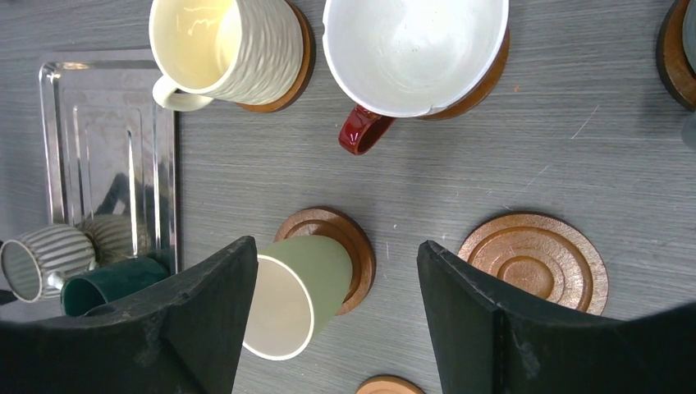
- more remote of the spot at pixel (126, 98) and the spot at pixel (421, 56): the spot at pixel (126, 98)
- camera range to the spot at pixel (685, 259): 246mm
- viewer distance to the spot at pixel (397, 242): 327mm
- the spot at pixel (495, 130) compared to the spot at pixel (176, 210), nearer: the spot at pixel (495, 130)
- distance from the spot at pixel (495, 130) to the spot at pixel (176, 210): 359mm
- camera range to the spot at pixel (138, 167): 444mm
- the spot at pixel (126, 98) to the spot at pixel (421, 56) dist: 364mm
